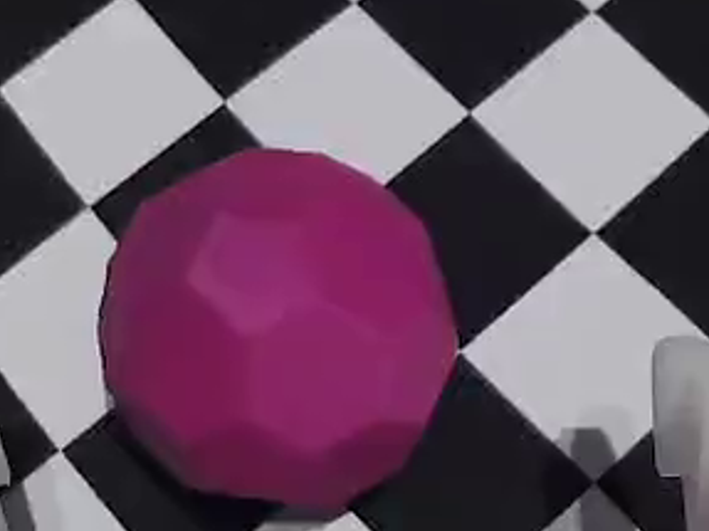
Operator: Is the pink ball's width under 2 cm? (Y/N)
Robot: N
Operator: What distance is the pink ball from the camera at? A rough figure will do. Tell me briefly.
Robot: Close to 11 cm.
